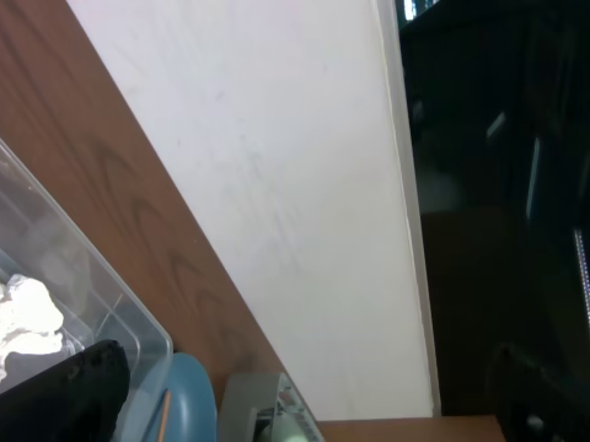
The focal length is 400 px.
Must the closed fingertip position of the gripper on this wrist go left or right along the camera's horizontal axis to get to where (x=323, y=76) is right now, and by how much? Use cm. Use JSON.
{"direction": "right", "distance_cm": 3.7}

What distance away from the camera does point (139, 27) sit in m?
0.509

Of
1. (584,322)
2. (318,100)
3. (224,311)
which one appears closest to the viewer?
(318,100)

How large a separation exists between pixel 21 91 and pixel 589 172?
77.4 cm

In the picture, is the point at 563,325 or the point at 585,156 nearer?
the point at 585,156

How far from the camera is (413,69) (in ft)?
1.720

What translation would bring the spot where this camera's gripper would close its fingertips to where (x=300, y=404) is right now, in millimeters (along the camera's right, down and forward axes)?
(10, 345, 724)

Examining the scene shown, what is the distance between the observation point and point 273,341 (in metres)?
0.961

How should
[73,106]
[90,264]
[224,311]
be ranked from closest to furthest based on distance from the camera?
1. [90,264]
2. [73,106]
3. [224,311]

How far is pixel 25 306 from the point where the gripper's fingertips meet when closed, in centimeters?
33.7

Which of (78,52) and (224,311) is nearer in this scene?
(78,52)

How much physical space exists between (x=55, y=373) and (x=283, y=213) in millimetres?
620

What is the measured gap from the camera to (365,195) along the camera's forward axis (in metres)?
0.658

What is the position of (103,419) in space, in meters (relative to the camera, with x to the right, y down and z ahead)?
(-0.042, 0.044, 0.088)

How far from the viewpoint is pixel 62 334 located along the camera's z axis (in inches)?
15.72

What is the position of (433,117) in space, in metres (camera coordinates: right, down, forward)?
(0.199, -0.149, 0.568)

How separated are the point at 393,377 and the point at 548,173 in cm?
66.1

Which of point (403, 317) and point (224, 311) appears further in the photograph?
point (403, 317)

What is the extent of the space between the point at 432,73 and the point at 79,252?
467 mm

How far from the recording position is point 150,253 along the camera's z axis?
579 millimetres

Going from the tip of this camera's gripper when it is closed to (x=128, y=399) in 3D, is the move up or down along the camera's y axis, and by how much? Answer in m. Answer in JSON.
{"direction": "down", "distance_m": 0.133}

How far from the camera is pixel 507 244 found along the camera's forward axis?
0.719 m

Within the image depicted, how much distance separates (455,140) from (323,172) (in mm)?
204

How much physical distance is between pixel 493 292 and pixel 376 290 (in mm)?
242

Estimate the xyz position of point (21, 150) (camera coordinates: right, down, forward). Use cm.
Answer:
(-27.6, -7.1, 40.8)

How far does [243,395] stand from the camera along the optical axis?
2.287 feet

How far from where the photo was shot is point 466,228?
702 millimetres
